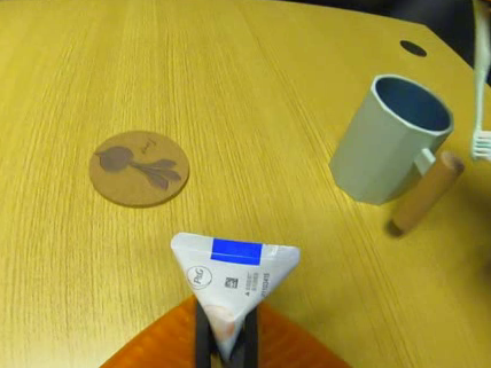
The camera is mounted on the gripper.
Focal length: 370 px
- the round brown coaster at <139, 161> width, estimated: 3.2 in
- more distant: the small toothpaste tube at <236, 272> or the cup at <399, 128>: The cup
